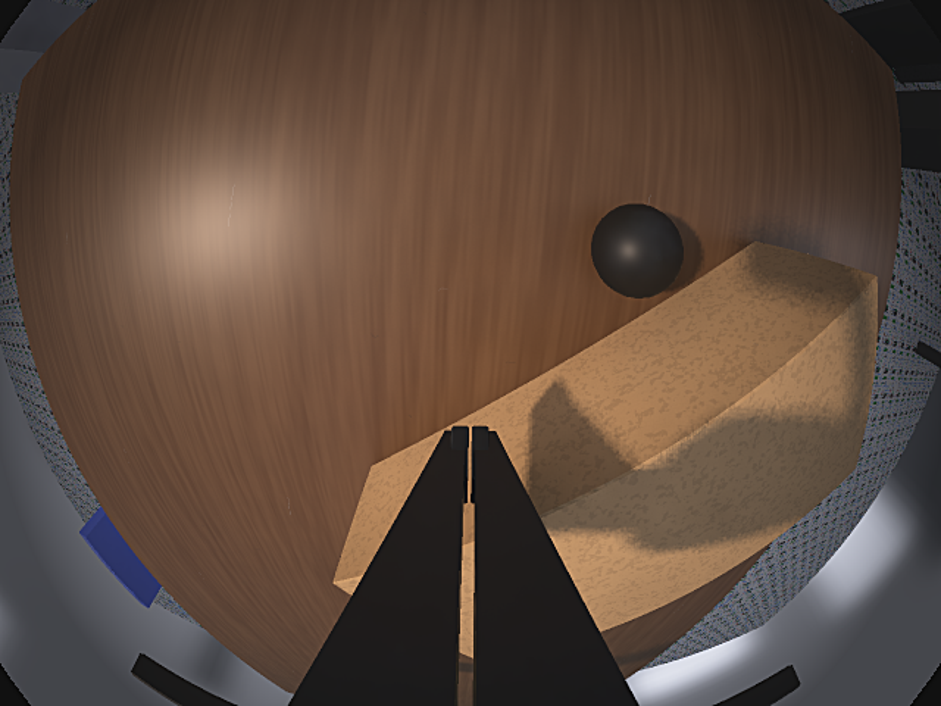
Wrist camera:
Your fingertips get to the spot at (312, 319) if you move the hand 3 inches to the left, 1 inch up and 2 inches forward.
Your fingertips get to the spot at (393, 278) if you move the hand 1 inch to the left, 2 inches up and 2 inches forward.
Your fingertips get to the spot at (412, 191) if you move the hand 1 inch to the left, 3 inches up and 2 inches forward.
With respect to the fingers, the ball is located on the right.
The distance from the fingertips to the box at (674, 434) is 3 inches.
